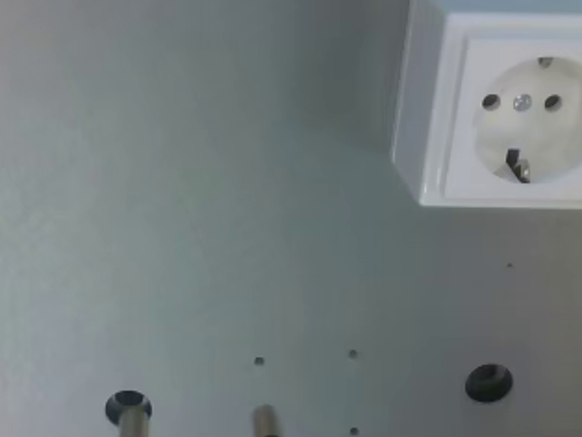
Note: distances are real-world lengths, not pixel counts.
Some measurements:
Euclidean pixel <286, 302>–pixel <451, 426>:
89 mm
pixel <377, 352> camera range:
435 mm
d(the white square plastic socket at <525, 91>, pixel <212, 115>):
103 mm
